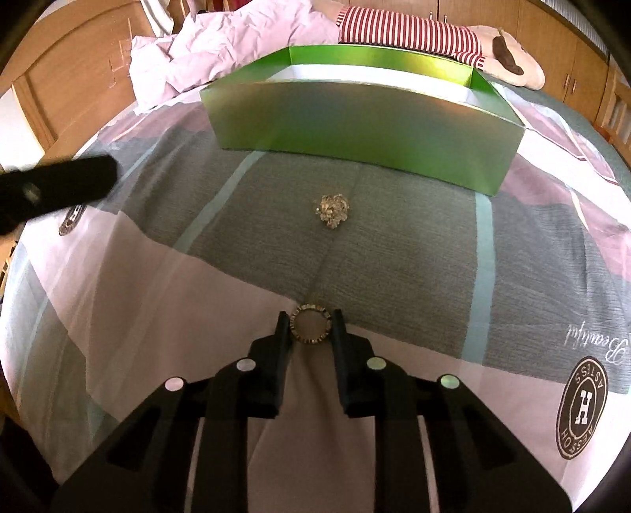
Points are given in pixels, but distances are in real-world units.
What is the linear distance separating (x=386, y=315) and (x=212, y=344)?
3.84 inches

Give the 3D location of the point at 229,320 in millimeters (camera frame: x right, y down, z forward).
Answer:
(-47, 36, 130)

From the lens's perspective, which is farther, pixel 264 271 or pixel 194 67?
pixel 194 67

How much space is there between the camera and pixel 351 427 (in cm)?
9.4

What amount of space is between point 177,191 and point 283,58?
24.9 centimetres

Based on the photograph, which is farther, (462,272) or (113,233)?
(113,233)

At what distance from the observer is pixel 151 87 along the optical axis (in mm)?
354

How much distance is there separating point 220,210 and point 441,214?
0.17m

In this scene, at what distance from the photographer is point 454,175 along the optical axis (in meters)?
0.16

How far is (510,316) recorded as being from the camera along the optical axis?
0.360 feet

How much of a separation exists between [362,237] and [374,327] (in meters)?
0.06

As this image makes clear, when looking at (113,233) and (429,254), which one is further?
(113,233)

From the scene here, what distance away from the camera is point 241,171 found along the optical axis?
202 mm

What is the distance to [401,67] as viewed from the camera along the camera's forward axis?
23.9cm

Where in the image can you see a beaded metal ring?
(310, 326)

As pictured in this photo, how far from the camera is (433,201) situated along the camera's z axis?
0.16 m

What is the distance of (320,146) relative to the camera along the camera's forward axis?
0.19m

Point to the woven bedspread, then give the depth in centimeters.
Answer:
(394, 257), 14.1 centimeters

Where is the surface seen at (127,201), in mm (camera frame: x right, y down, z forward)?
(-195, -59, 198)
